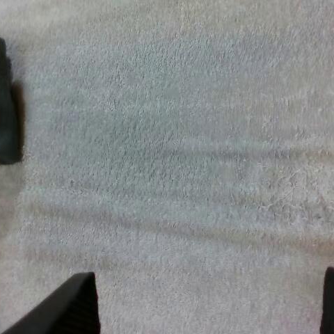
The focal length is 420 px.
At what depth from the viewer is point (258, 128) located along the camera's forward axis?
1.155ft

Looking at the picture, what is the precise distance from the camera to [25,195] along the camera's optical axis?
475 mm

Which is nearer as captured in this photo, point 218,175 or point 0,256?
point 218,175

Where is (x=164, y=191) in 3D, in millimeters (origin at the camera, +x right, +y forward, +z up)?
(-2, 387, -23)

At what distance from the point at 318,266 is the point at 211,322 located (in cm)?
9.8

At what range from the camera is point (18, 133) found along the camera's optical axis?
488 millimetres

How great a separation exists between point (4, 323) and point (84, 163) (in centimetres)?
18.6

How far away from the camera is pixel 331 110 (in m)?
0.329

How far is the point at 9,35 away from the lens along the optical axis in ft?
1.740

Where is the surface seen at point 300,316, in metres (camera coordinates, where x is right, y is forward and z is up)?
(0.100, 0.314, -0.112)

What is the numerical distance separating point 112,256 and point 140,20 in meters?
0.237

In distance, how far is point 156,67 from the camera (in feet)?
1.366

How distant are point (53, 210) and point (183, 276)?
16.6 cm

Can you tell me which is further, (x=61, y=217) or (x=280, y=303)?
(x=61, y=217)

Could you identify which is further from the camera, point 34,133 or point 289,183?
point 34,133

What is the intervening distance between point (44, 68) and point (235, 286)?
32.3 cm

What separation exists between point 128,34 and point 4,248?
10.53 inches

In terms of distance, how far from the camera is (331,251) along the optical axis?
312 millimetres

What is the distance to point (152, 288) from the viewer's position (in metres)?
0.378

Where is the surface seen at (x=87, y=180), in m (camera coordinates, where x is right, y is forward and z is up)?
(-0.081, 0.436, -0.013)

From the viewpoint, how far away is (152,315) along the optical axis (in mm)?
373
